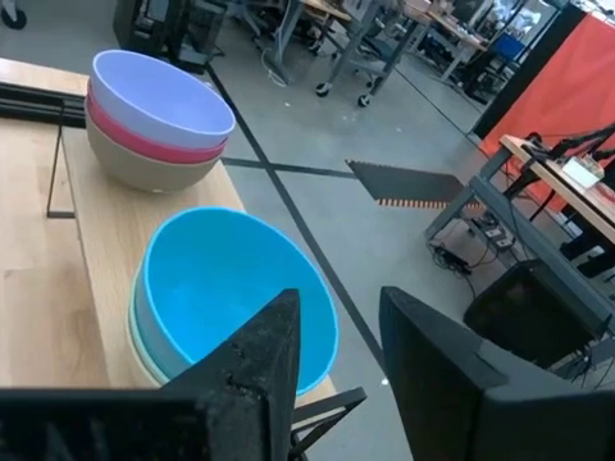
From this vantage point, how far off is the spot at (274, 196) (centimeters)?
approx. 239.0 cm
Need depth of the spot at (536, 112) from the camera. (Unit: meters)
approx. 4.752 m
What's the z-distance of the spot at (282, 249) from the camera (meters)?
approx. 0.332 m
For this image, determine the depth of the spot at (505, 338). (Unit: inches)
approx. 87.5 in
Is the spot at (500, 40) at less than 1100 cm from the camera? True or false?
true
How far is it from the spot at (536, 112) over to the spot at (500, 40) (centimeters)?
approx. 139.4 cm
